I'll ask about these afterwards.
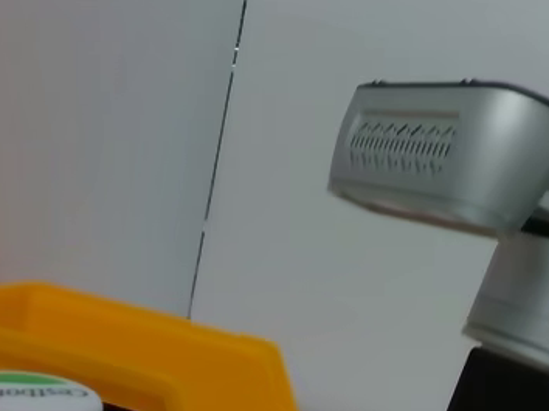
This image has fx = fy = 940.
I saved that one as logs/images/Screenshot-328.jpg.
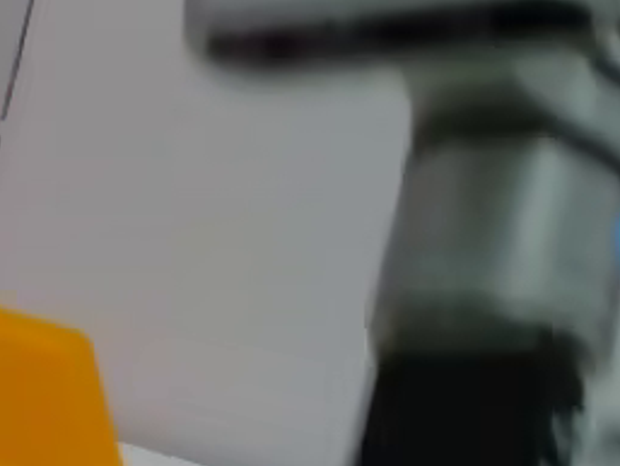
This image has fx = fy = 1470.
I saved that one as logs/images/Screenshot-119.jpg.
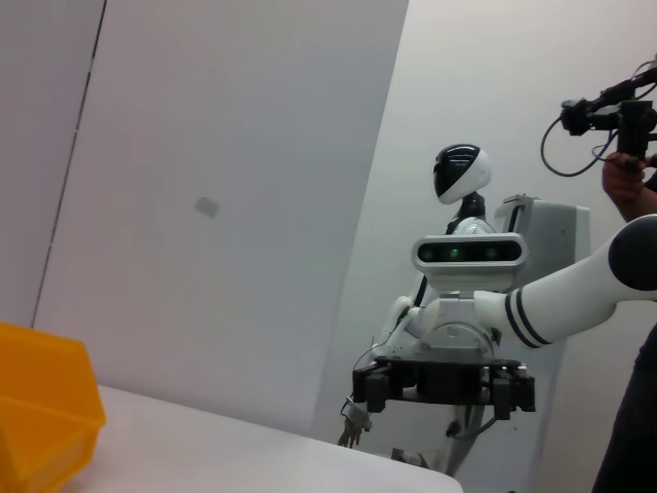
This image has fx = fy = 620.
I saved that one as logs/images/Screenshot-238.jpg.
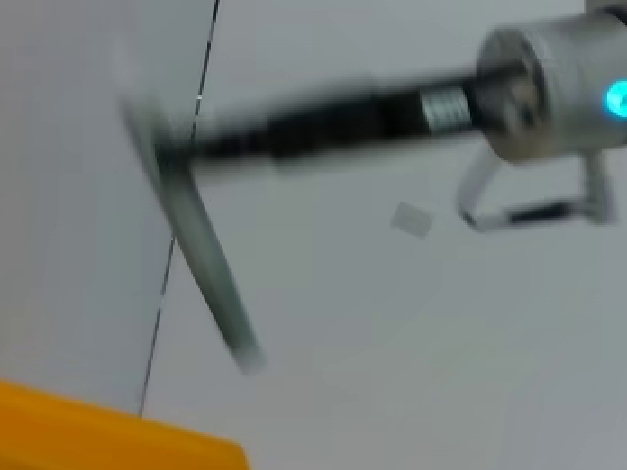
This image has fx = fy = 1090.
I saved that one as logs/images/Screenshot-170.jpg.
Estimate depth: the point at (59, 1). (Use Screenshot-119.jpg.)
0.940 m
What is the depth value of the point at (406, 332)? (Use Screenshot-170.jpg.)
0.880 m
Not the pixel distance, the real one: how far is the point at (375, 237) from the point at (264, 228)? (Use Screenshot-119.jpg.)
0.070 m
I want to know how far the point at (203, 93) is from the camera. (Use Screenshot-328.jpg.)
0.907 m
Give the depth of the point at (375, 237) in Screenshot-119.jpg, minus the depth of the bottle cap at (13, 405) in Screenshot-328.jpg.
0.708 m
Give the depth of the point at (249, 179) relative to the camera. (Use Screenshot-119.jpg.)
0.915 m
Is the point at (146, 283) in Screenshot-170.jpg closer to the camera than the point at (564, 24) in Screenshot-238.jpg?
yes
